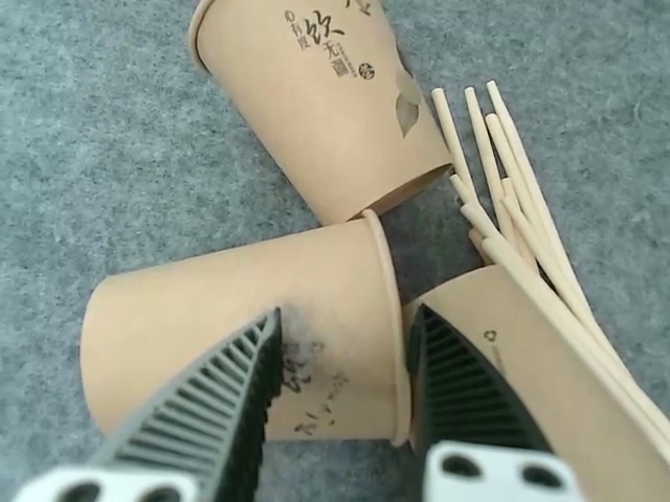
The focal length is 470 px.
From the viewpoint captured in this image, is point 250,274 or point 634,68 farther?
point 634,68

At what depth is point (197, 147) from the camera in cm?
19.9

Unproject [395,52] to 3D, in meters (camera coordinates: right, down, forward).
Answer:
(0.021, -0.060, 0.146)

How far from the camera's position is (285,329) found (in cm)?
12.9

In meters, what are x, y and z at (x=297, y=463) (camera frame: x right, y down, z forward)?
(-0.011, 0.079, 0.177)

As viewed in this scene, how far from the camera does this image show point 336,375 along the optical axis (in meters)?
0.130

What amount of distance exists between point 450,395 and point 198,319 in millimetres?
75

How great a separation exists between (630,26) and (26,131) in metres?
0.283

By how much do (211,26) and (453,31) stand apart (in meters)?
0.128

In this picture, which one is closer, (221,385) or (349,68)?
(221,385)

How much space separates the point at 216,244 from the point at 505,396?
13.3cm

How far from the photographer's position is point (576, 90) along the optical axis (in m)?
0.226

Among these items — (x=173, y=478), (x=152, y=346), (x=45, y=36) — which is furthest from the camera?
(x=45, y=36)

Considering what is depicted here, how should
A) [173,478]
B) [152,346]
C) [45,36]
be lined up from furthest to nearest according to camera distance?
[45,36] > [152,346] > [173,478]

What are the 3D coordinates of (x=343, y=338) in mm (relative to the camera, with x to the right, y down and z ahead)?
(5, 24, 127)

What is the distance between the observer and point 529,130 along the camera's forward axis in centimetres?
21.9

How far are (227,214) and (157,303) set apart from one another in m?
0.064

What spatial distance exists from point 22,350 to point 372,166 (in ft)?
0.474

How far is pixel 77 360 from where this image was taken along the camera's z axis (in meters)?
0.176

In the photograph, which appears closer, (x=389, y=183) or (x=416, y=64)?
(x=389, y=183)

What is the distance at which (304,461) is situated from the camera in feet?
0.582

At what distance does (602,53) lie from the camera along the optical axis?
0.231 m

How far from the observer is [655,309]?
20.6cm
